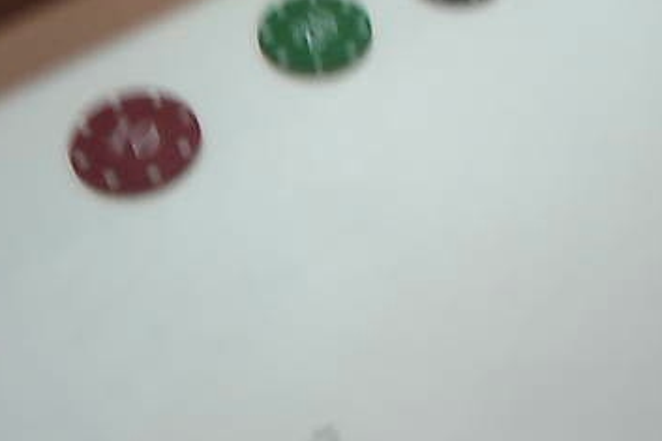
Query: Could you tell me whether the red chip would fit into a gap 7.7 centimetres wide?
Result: yes
